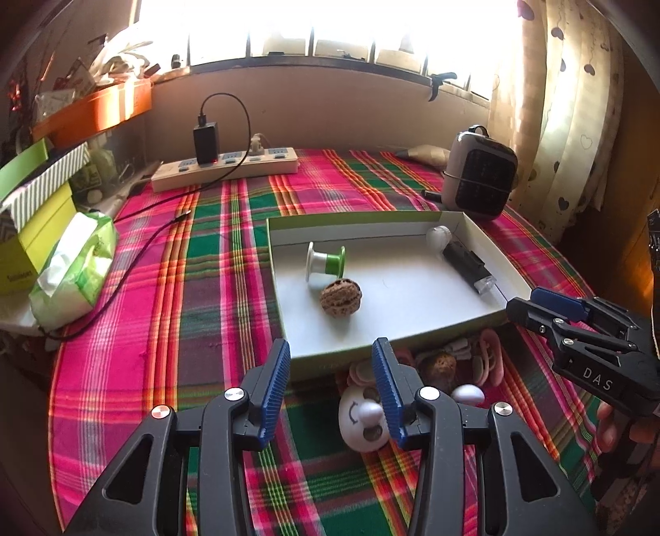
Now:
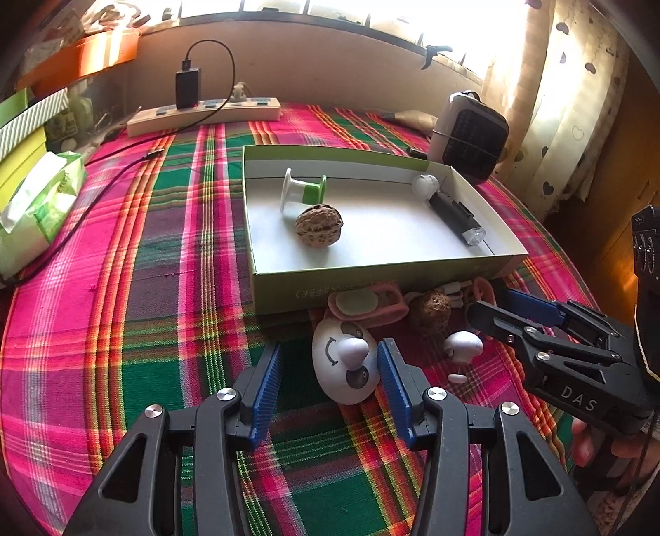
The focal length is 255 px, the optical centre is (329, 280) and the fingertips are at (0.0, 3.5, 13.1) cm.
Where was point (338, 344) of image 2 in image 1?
[359, 407]
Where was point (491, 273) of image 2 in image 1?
[498, 322]
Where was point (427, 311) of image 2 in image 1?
[434, 373]
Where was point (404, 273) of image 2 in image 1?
[415, 342]
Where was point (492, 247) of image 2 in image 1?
[503, 290]
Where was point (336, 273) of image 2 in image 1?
[356, 350]
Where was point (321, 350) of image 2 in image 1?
[345, 412]
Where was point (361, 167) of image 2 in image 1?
[378, 227]
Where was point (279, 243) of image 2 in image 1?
[307, 315]
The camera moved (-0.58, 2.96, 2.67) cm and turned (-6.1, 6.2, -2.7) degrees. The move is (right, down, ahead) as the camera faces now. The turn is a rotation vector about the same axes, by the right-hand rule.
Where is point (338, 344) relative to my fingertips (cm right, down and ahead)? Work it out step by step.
Match in image 1: (359, 407)
Lens distortion: too large to triangulate
Depth by eye ≈ 11.1 cm
Right of the camera = (x − centre x) × depth / focal length = (338 − 329) × 11.1 / 255 = 0.4 cm
Down from the camera = (y − centre y) × depth / focal length = (344 − 280) × 11.1 / 255 = 2.8 cm
From the fingertips = (right, down, depth) − fingertips = (0.4, 2.8, 11.1) − (0.0, 3.5, 13.1) = (0.4, -0.7, -2.0) cm
Is that point where the fingertips would close? maybe
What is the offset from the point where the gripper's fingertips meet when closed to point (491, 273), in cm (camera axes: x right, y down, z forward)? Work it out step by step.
Match in image 1: (498, 322)
Lens distortion: too large to triangulate
Depth by eye ≈ 18.6 cm
Right of the camera ≈ 13.8 cm
Down from the camera ≈ -0.6 cm
From the fingertips = (right, down, depth) − fingertips = (13.8, -0.6, 18.6) − (0.0, 3.5, 13.1) = (13.8, -4.1, 5.5) cm
Is that point where the fingertips would close? no
